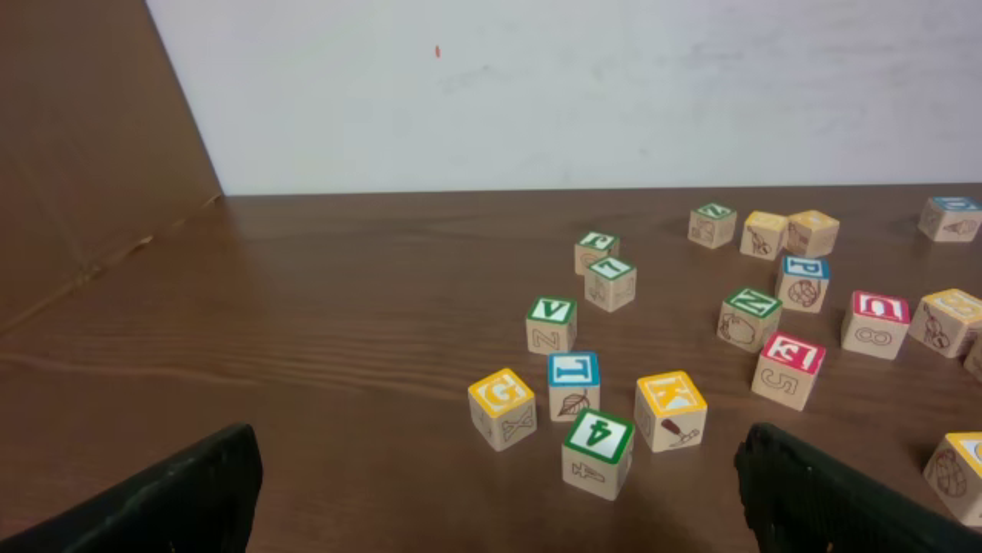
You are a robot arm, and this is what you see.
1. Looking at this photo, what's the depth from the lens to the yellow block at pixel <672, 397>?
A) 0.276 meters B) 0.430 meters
A) 0.276 meters
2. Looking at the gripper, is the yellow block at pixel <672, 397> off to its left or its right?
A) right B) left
A) right
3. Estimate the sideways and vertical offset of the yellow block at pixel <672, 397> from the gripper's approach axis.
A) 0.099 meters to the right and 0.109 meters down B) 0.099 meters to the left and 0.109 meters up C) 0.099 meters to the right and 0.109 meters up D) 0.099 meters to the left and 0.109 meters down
A) 0.099 meters to the right and 0.109 meters down
